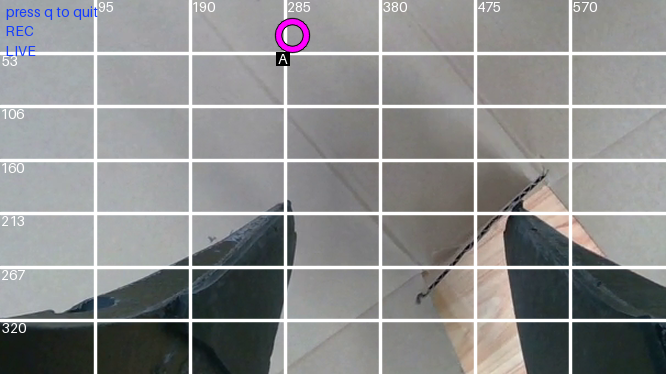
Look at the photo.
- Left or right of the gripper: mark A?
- left
